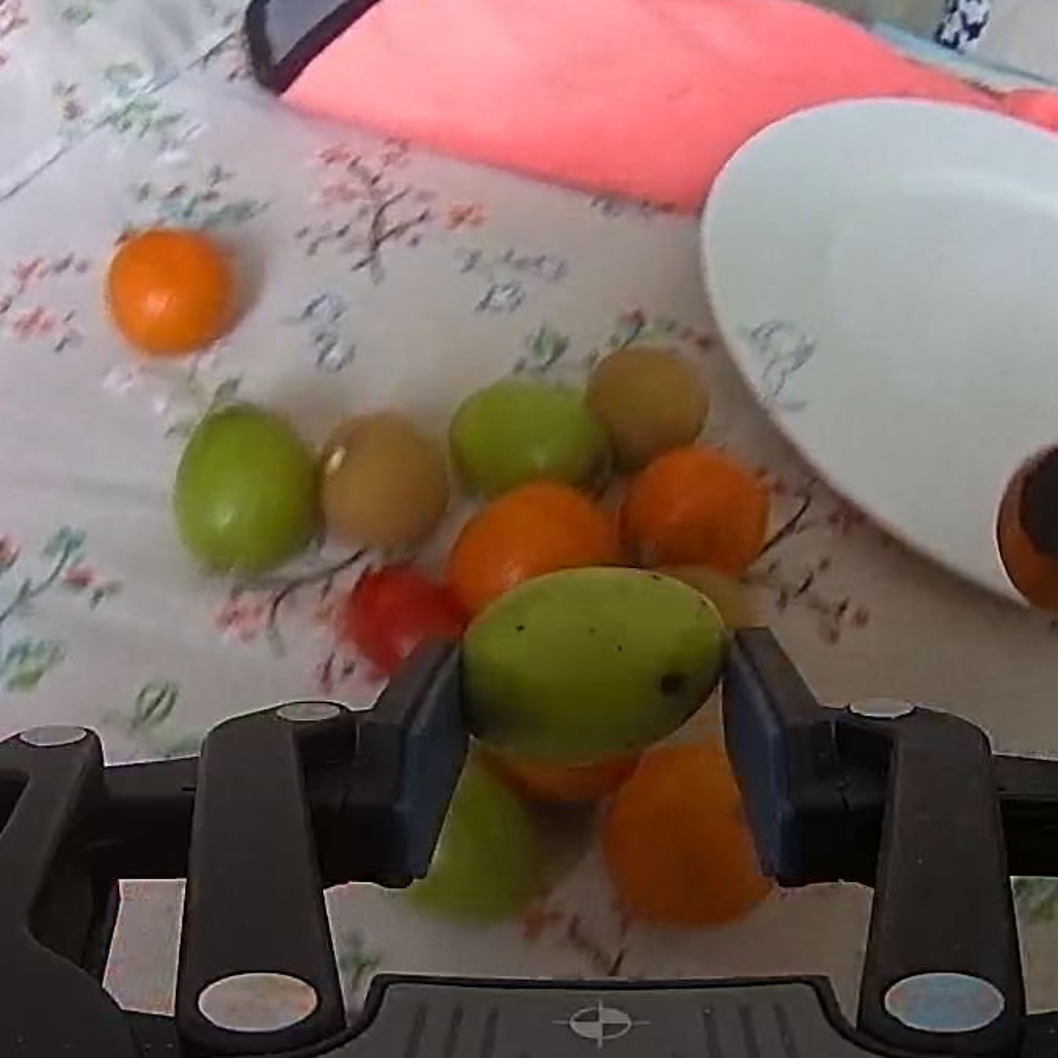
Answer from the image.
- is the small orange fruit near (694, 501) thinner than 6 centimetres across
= yes
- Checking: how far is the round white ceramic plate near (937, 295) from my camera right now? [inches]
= 13.0
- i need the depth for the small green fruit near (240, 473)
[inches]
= 8.8
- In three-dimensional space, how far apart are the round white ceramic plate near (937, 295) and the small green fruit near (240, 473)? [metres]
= 0.203
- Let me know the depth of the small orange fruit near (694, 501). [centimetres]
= 23.9
